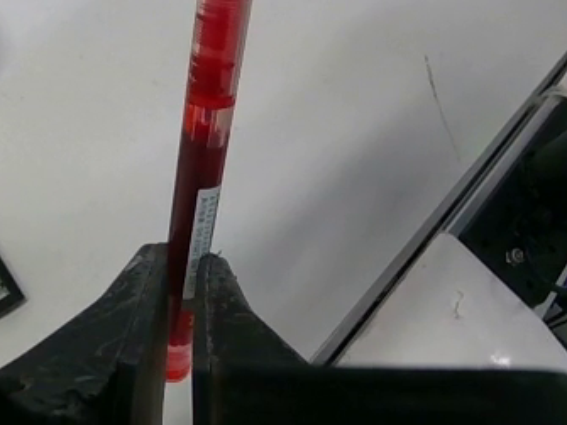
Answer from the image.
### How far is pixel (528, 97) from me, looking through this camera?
0.578 metres

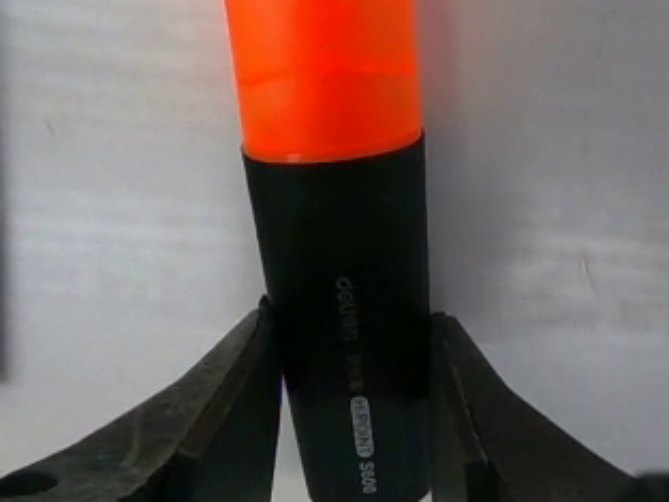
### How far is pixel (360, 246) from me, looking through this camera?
0.129 metres

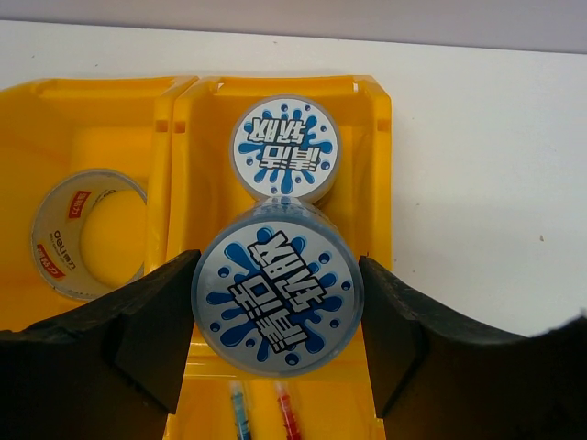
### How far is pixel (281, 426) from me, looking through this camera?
0.249 metres

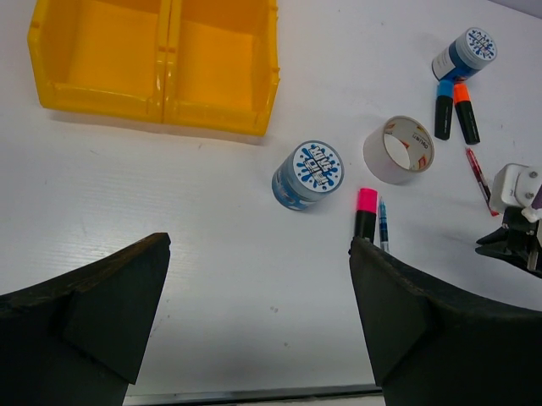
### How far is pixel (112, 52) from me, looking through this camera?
0.397 metres

